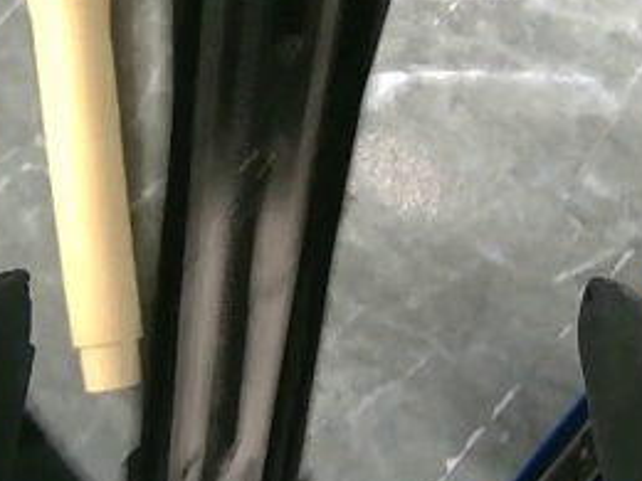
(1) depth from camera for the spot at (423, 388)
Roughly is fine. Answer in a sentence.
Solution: The spot at (423, 388) sits 369 mm from the camera.
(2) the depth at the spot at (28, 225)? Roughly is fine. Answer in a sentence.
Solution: The depth of the spot at (28, 225) is 495 mm.
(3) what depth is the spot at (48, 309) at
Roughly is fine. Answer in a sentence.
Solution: The spot at (48, 309) has a depth from the camera of 486 mm.
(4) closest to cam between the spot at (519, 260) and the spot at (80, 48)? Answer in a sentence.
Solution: Depth-wise, of the spot at (519, 260) and the spot at (80, 48), the nearer is the spot at (519, 260).
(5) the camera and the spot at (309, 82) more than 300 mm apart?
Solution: no
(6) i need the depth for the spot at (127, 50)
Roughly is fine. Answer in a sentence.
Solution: The spot at (127, 50) lies at roughly 455 mm from the camera.
